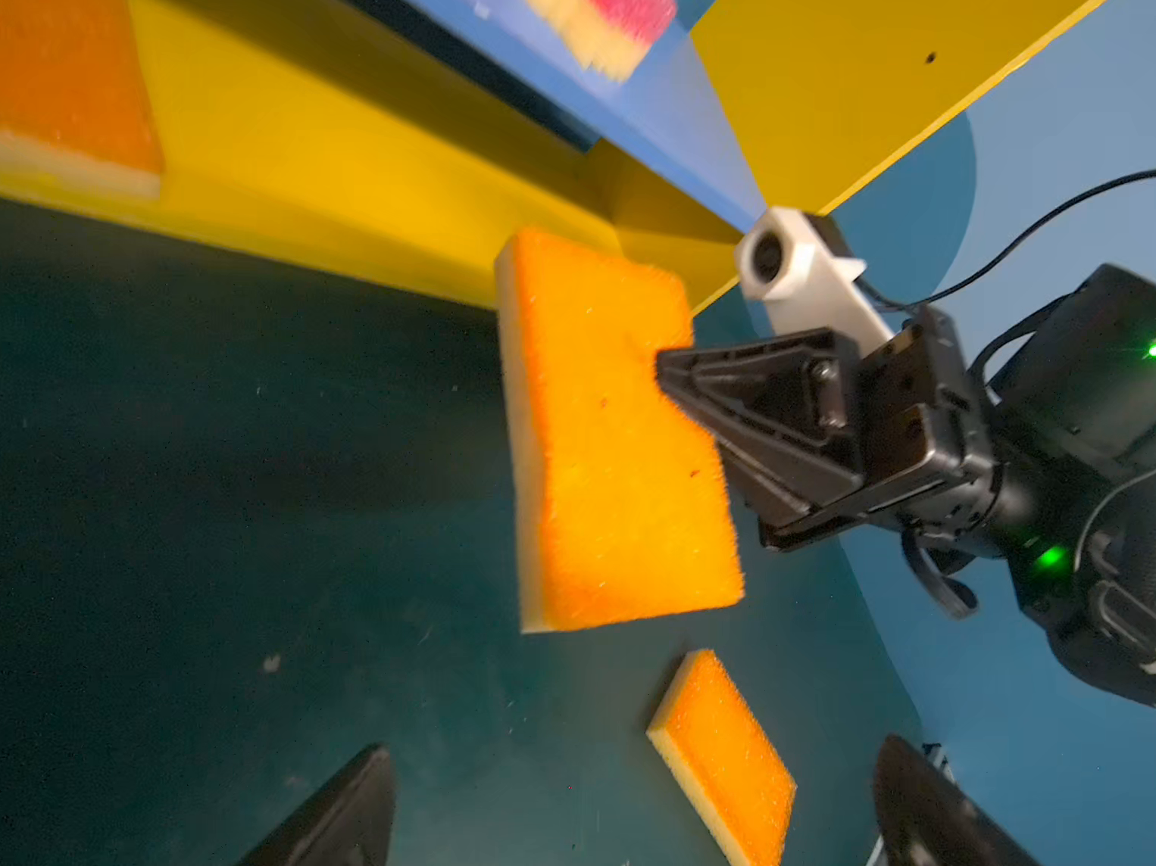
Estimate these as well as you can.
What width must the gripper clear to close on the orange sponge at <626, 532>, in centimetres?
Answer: 6.0 centimetres
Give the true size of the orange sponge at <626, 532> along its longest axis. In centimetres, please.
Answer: 11.3 centimetres
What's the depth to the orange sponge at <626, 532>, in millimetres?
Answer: 151 millimetres
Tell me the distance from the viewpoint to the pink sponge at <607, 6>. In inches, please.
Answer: 8.3 inches
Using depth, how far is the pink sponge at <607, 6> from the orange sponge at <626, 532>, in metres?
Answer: 0.204 metres
